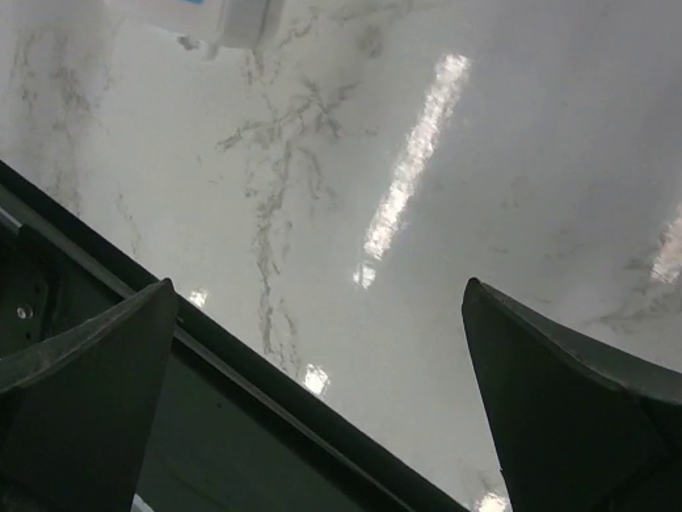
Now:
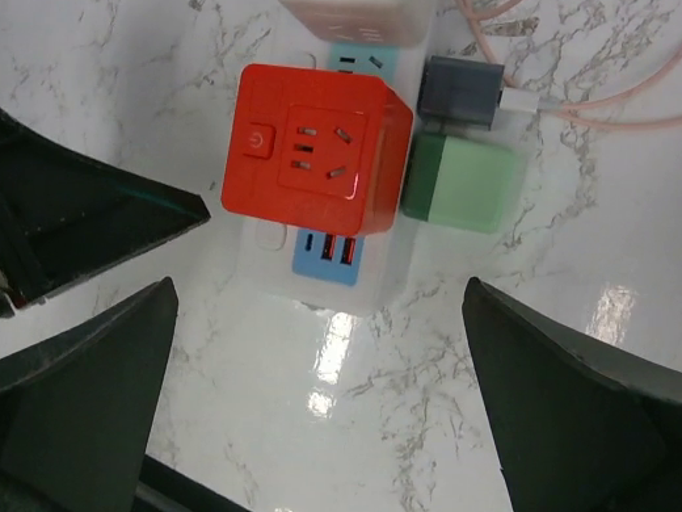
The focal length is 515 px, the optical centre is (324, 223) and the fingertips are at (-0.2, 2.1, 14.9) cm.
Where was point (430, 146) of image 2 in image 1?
out of view
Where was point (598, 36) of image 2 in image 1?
out of view
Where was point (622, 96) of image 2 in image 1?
out of view
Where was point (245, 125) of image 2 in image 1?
out of view
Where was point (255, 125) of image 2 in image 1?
out of view
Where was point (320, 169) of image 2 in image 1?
out of view
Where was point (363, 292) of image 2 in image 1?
[210, 10]
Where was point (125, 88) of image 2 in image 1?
out of view
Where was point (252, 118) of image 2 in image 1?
out of view
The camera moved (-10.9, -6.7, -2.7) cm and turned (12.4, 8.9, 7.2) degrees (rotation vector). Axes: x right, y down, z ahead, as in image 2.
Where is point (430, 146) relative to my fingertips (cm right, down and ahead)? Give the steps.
Match in image 1: out of view, so can't triangulate
Depth: about 23.6 cm
Right of the camera = (x - centre x) * depth / focal length = (430 - 324) * 23.6 / 515 = 4.9 cm
Down from the camera = (y - centre y) * depth / focal length = (146 - 223) * 23.6 / 515 = -3.5 cm
Offset = (right, down, depth) - fingertips = (4.9, -3.5, 23.6) - (-0.2, 2.1, 14.9) = (5.1, -5.6, 8.7) cm
If I closed now, would that point be between the fingertips? no
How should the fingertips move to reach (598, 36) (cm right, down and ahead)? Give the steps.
Match in image 1: out of view, so can't triangulate
Depth: about 23.9 cm
Right of the camera: about 12.9 cm
Down from the camera: about -8.8 cm
Offset = (right, down, depth) - fingertips = (12.9, -8.8, 23.9) - (-0.2, 2.1, 14.9) = (13.1, -10.9, 9.0) cm
If I closed now, would that point be between the fingertips? no
